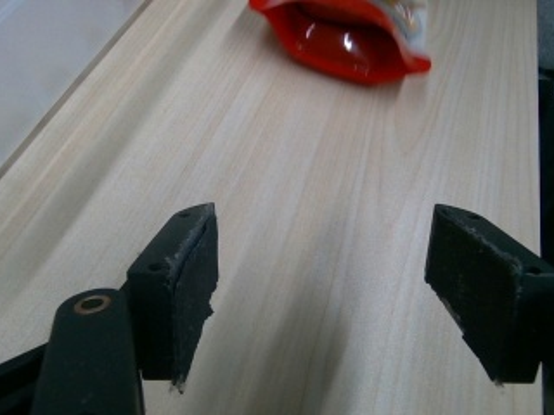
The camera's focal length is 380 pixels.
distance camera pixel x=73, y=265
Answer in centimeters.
12.3 cm.
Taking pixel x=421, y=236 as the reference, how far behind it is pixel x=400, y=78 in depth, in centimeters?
3.7 cm.
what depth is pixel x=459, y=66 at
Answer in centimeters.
19.9 cm.
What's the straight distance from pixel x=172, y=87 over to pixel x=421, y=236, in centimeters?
12.1 cm.
